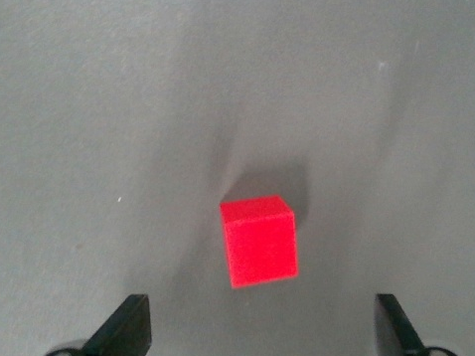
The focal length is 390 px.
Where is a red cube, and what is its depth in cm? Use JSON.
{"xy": [258, 225], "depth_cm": 17.6}
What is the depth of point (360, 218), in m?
0.235
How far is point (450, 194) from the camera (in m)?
0.247
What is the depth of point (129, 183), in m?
0.200
